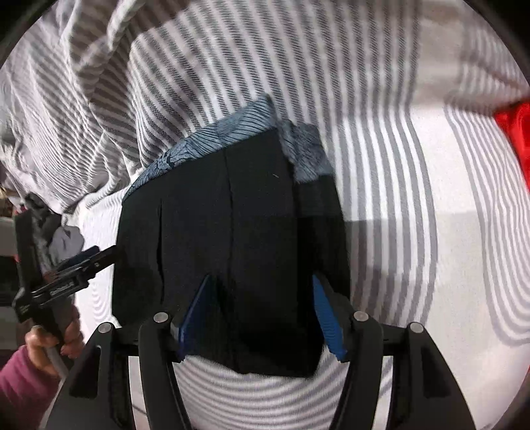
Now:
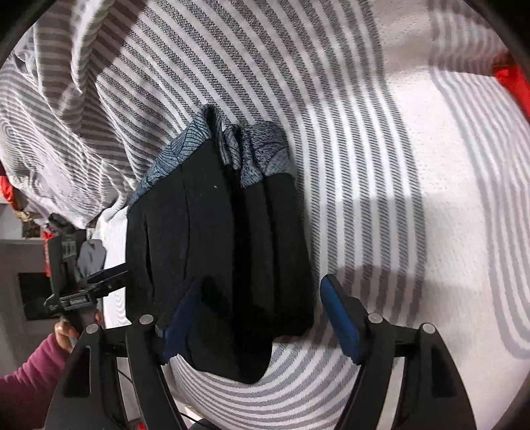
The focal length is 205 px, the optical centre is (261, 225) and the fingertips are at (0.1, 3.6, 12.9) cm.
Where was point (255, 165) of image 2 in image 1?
[309, 163]
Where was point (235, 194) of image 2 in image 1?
[293, 188]
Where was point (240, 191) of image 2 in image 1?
[295, 186]
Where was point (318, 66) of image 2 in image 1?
[363, 87]
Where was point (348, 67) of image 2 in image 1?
[385, 93]
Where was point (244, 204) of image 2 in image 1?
[298, 199]
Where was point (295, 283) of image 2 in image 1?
[340, 285]
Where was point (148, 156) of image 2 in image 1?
[165, 137]
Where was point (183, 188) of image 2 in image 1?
[225, 172]
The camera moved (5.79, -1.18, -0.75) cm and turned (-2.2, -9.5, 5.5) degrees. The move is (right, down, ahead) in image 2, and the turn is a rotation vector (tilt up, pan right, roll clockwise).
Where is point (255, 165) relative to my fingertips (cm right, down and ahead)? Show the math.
Same point in image 1: (309, 163)
Lens distortion: small
With the camera's turn undone = (309, 163) rotated by (2.2, 9.5, -5.5) degrees = (340, 144)
Parallax in x = 340 - 255 = 85 px
Pixels from centre = 340 - 261 = 79 px
Depth = (focal length * move right - pixels from centre * move ahead) / parallax = (205 * 5.79 - 79 * (-0.75)) / 85 = (1186.95 - (-59.25)) / 85 = 1246.2 / 85 = 14.7 cm
Right of the camera ~ -0.5 cm
Down from the camera ~ -4.5 cm
From the fingertips = (right, down, depth) - fingertips = (-0.5, -4.5, 14.7) - (0.1, 3.6, 12.9) = (-0.6, -8.1, 1.8) cm
Would the fingertips close on that exact spot? no
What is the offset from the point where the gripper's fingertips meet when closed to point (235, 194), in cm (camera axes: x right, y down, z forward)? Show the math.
Same point in image 1: (293, 188)
Lens distortion: small
With the camera's turn undone = (293, 188) rotated by (2.2, 9.5, -5.5) degrees = (325, 173)
Parallax in x = 325 - 235 = 90 px
Pixels from centre = 325 - 261 = 64 px
Depth = (focal length * move right - pixels from centre * move ahead) / parallax = (205 * 5.79 - 64 * (-0.75)) / 90 = (1186.95 - (-48)) / 90 = 1234.95 / 90 = 13.7 cm
Right of the camera = (x - centre x) * depth / focal length = (235 - 261) * 13.7 / 205 = -1.7 cm
Down from the camera = (y - centre y) * depth / focal length = (194 - 225) * 13.7 / 205 = -2.1 cm
From the fingertips = (right, down, depth) - fingertips = (-1.7, -2.1, 13.7) - (0.1, 3.6, 12.9) = (-1.8, -5.7, 0.8) cm
Would the fingertips close on that exact spot? no
